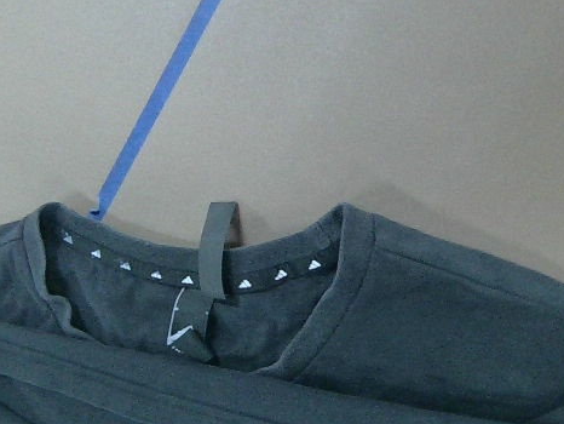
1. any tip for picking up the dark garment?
Grip a fold of fabric gently.
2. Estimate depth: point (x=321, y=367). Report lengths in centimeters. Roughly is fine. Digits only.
29
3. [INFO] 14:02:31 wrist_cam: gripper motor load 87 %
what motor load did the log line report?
The log reports a gripper motor load of 87 %.
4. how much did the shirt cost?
I can't tell the price from a photo.
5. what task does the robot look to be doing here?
It looks like it's handling or folding a dark garment on a flat surface.
